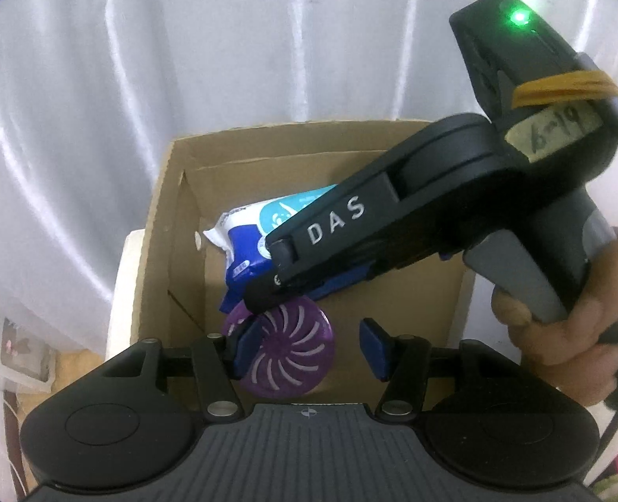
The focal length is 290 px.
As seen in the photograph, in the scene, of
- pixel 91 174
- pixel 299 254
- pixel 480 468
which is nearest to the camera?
pixel 480 468

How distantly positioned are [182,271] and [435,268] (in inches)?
8.51

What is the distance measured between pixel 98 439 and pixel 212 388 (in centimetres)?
3.5

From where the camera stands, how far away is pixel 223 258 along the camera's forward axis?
0.244 m

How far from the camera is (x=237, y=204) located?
0.241 m

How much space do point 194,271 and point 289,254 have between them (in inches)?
5.57

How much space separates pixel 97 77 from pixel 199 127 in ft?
0.507

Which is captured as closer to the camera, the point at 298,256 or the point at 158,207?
the point at 298,256

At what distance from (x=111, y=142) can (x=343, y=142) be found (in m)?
0.293

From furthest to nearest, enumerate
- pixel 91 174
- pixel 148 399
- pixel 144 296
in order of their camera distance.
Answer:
pixel 91 174 > pixel 144 296 > pixel 148 399

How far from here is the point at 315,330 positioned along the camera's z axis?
152 millimetres

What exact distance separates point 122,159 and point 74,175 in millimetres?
71

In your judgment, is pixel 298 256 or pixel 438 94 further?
pixel 438 94

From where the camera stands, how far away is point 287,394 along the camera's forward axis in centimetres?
15.1

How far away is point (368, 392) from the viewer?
19.7 centimetres

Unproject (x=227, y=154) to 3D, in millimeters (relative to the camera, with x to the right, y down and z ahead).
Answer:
(-60, -71, 205)

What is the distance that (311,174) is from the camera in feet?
0.767

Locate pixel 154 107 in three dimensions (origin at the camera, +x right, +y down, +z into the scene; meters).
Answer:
(-0.181, -0.170, 0.283)

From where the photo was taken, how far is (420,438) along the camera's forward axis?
0.164 feet

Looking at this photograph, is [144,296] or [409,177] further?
[144,296]

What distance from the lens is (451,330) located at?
220mm

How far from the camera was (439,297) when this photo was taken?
0.242m

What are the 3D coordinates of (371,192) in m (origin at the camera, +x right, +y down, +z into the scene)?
(0.015, -0.014, 0.071)
